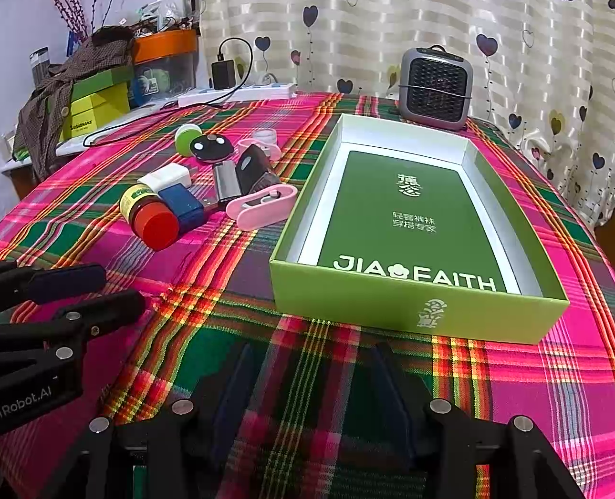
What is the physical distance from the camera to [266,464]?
0.284 ft

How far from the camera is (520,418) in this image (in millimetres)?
58

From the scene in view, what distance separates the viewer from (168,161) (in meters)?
0.302

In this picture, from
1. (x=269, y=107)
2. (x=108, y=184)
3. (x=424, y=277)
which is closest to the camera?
(x=424, y=277)

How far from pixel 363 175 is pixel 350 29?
0.604 m

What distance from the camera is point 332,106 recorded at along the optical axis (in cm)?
47.7

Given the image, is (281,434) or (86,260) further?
(86,260)

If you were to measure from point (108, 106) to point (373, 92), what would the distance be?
0.691 m

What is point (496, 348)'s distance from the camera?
0.122m

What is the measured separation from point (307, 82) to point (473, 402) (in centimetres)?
80.8

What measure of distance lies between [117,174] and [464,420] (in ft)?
1.251

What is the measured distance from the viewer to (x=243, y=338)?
0.131 meters

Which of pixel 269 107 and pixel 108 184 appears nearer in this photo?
pixel 108 184

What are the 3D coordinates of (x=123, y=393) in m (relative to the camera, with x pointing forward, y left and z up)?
(0.104, 0.086, -0.064)

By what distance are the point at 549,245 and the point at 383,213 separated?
156mm

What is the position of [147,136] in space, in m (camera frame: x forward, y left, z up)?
(0.401, 0.256, 0.190)

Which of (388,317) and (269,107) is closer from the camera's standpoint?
(388,317)

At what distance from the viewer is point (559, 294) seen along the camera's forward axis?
4.22 inches

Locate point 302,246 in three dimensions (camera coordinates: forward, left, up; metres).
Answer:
(0.177, 0.003, 0.002)

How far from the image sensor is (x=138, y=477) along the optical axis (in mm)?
76

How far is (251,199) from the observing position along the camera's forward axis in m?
0.199

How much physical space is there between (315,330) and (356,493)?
0.077 m

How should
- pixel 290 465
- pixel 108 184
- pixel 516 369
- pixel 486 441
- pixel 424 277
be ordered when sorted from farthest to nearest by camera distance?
pixel 108 184, pixel 424 277, pixel 516 369, pixel 290 465, pixel 486 441
